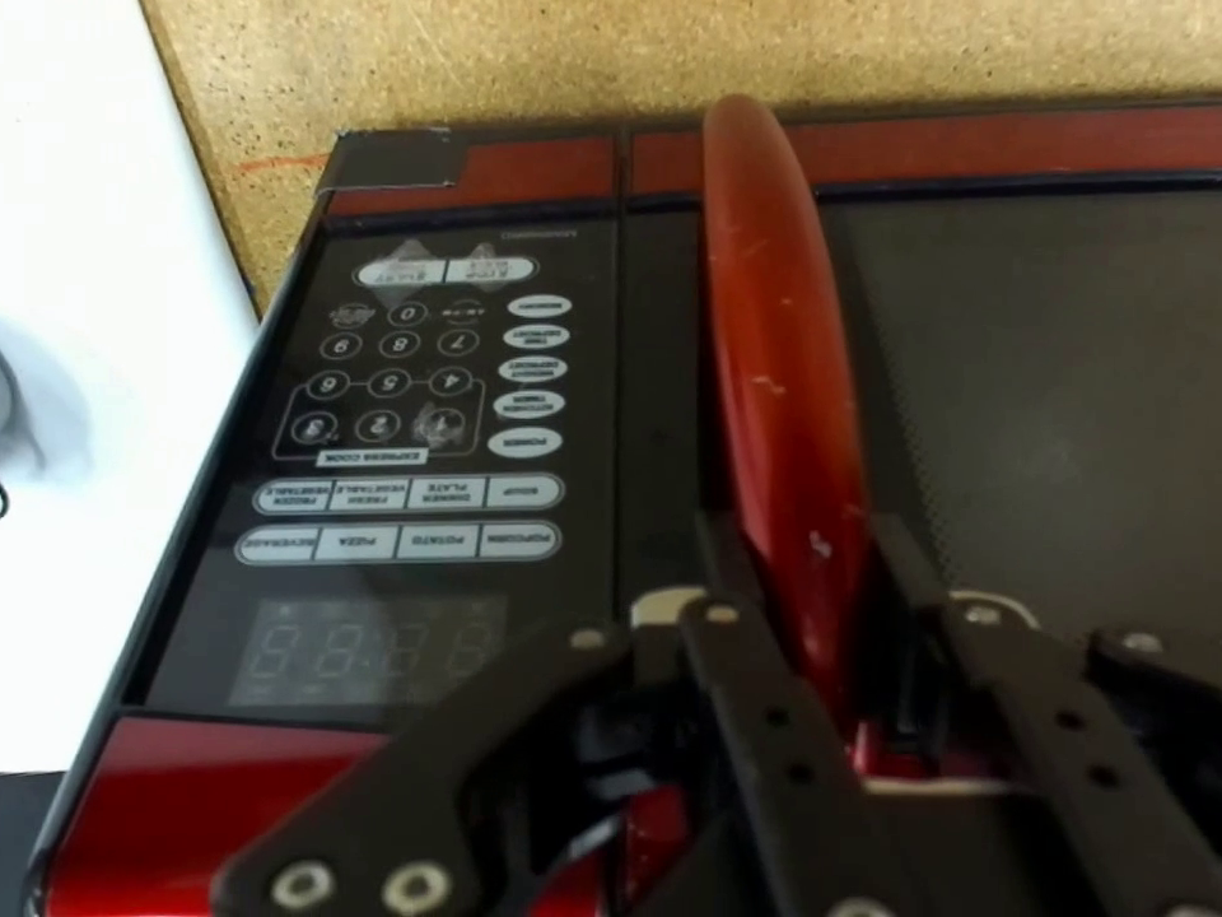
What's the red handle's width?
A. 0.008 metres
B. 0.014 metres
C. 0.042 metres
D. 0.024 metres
D
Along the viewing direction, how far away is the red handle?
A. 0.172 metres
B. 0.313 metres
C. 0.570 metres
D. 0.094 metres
A
